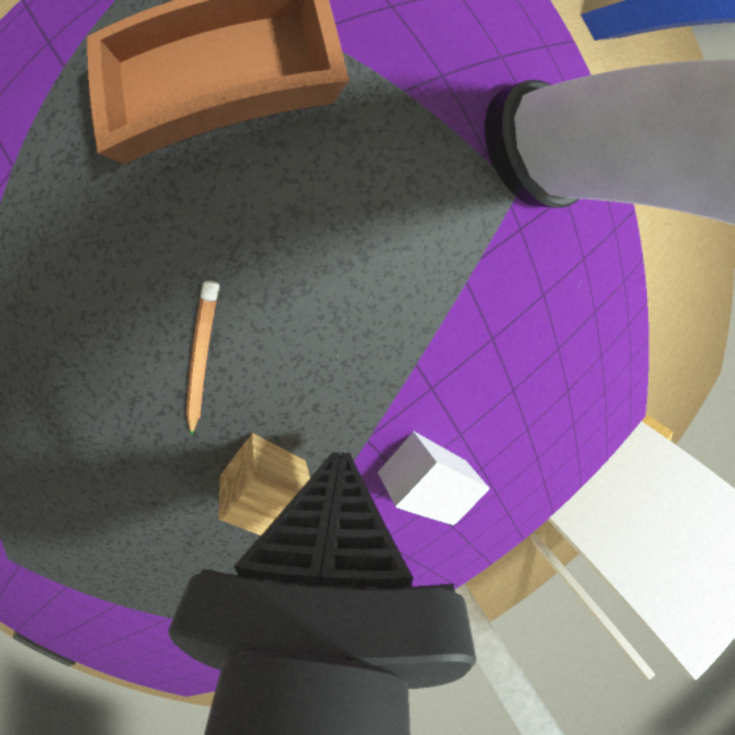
What's the image-vertical offset of the block at [431, 481] from the gripper's line in the wrist camera? Measure in centimeters.

down by 3.4 centimetres

What lateral offset do the fingertips have to make up to be aligned with the tray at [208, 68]? Measure in centimeters.

left by 6.3 centimetres

What translation of the gripper, in its own frame, lands the fingertips on the cube at [259, 484]? Measure in centimeters.

left by 4.2 centimetres / down by 0.4 centimetres / back by 1.9 centimetres

Up or down from the gripper's aim in the wrist cam: how far to the pencil? Measure in centimeters.

up by 6.2 centimetres

Tell me the along-axis distance from the gripper's tips to the tray. Measure in centimeters.

approximately 0.5 centimetres

Would the hand remain short of the surface at [303, 418] following a 5.8 centimetres forward move along its axis? (Y/N)

N

The surface at [226, 538]: how do the jaws need to move on all three axes to get there? Measure in centimeters.

left by 9.7 centimetres / down by 9.5 centimetres / forward by 0.9 centimetres

